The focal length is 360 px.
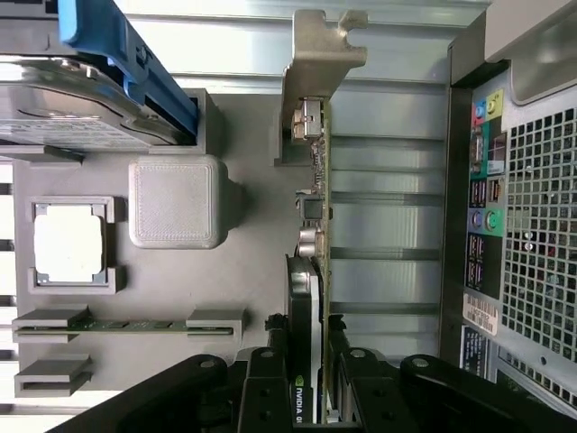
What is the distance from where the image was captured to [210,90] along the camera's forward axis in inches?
9.85

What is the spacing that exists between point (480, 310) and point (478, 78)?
0.14 metres

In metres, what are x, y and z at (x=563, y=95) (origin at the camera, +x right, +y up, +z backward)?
(0.126, 0.058, -0.160)

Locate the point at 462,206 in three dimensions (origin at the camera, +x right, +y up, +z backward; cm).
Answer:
(11.8, 1.0, -23.9)

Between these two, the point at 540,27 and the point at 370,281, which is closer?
the point at 540,27

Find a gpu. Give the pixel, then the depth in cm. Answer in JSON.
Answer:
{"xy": [316, 211], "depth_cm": 14.6}

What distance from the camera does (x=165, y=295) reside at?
24.8 cm

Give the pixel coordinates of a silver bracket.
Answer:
[316,62]

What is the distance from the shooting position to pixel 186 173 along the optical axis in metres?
0.10

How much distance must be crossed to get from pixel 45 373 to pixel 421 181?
285 mm

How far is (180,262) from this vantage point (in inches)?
9.75

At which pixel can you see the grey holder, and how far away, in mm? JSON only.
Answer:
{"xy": [216, 318], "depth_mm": 231}

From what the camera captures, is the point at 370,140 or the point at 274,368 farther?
the point at 370,140

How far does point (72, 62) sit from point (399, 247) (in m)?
0.22

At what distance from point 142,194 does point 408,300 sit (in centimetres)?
21.2

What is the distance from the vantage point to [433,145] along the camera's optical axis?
25.3cm

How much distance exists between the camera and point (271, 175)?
0.809 ft

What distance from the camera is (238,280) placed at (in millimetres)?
250

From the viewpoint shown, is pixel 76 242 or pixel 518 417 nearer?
pixel 518 417

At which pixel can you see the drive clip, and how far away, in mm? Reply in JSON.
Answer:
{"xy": [125, 62], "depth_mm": 105}

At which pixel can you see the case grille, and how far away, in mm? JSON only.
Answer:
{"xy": [541, 235], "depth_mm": 172}

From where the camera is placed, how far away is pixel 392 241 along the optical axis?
0.840ft
